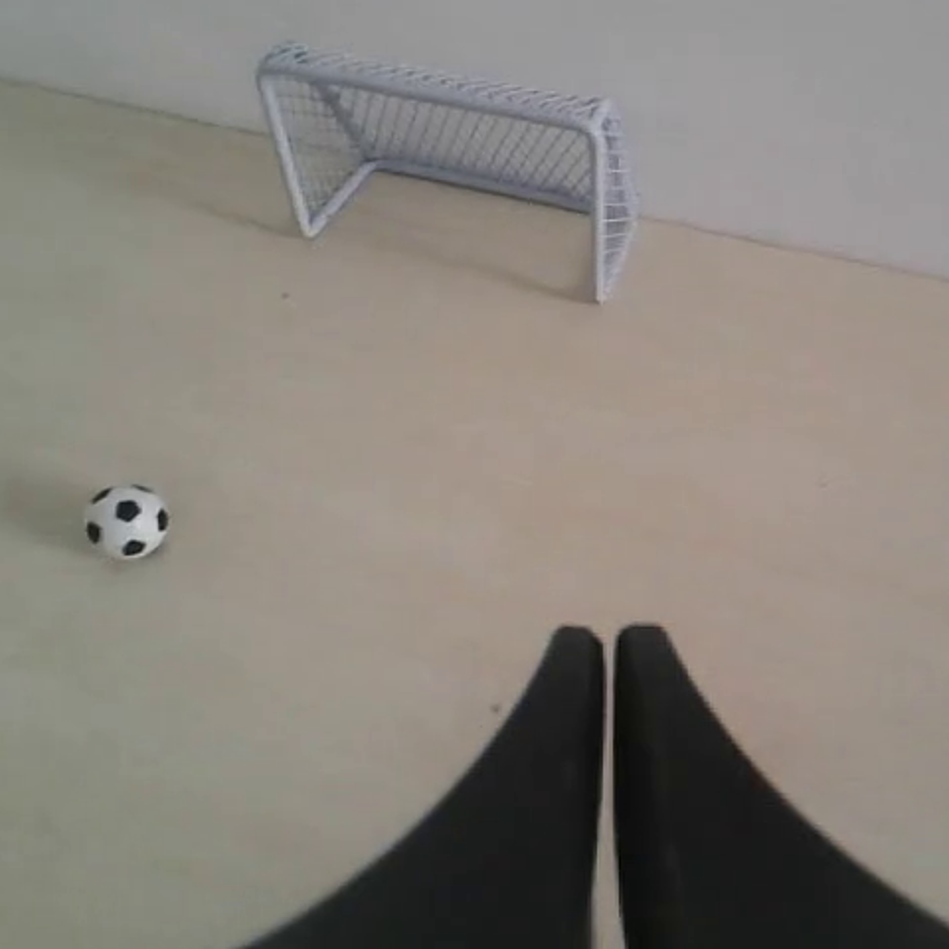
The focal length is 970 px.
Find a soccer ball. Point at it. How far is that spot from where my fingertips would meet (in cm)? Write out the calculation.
Where the fingertips would meet: pixel (616, 692), depth ≈ 12.0 cm
Soccer ball: pixel (125, 518), depth ≈ 44.4 cm
Ahead = object depth − fingertip depth = 44.4 − 12.0 = 32.4 cm
Right of the fingertips ≈ -22.4 cm
Down from the fingertips ≈ 0.7 cm
Straight-line distance = √(ahead² + right² + down²) = √(32.4² + (-22.4)² + 0.7²) = 39.4 cm
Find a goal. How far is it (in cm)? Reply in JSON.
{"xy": [345, 117], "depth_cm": 62.2}
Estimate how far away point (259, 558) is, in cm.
46.8
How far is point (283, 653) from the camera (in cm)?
43.6
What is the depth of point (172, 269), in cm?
59.8
